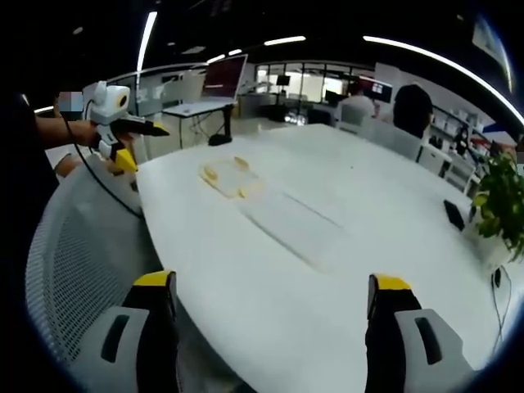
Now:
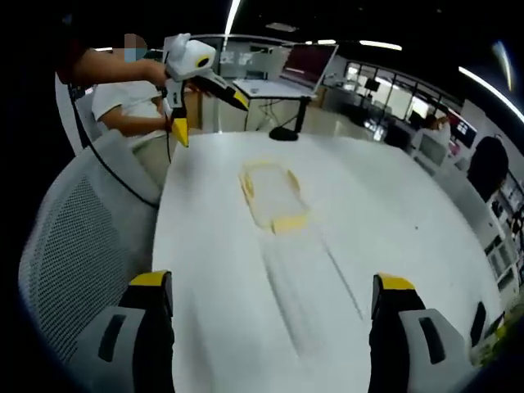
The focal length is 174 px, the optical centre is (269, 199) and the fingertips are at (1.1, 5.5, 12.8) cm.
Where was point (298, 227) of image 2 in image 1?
[259, 188]
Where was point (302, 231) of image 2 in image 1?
[263, 190]
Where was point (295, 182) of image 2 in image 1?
[244, 163]
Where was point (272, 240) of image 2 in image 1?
[243, 202]
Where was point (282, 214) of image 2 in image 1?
[243, 185]
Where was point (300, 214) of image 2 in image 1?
[257, 181]
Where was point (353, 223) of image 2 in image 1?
[299, 176]
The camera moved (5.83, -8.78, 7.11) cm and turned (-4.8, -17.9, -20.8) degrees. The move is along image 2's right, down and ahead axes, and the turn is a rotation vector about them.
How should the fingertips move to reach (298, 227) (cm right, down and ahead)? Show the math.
Match in image 1: (259, 188)
Lens distortion: small
Corrected for the turn = (259, 188) rotated by (4.8, 17.9, 20.8) degrees = (321, 180)
Parallax in y = 180 - 227 = -47 px
Pixels from centre = 180 - 199 = -19 px
Depth = (focal length * move down - pixels from centre * move ahead) / parallax = (174 * (-8.78) - (-19) * 7.11) / (-47) = (-1527.72 - (-135.09)) / (-47) = -1392.63 / (-47) = 29.6 cm
Right of the camera: about 5.1 cm
Down from the camera: about 4.9 cm
From the fingertips = (right, down, depth) - fingertips = (5.1, 4.9, 29.6) - (1.1, 5.5, 12.8) = (4.0, -0.6, 16.8) cm
Between the fingers? no
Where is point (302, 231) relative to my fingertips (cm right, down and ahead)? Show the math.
Match in image 1: (263, 190)
Lens distortion: small
Corrected for the turn = (263, 190) rotated by (4.8, 17.9, 20.8) degrees = (324, 183)
Parallax in y = 183 - 231 = -48 px
Pixels from centre = 183 - 199 = -16 px
Depth = (focal length * move down - pixels from centre * move ahead) / parallax = (174 * (-8.78) - (-16) * 7.11) / (-48) = (-1527.72 - (-113.76)) / (-48) = -1413.96 / (-48) = 29.5 cm
Right of the camera: about 5.8 cm
Down from the camera: about 5.6 cm
From the fingertips = (right, down, depth) - fingertips = (5.8, 5.6, 29.5) - (1.1, 5.5, 12.8) = (4.7, 0.1, 16.7) cm
Between the fingers? no
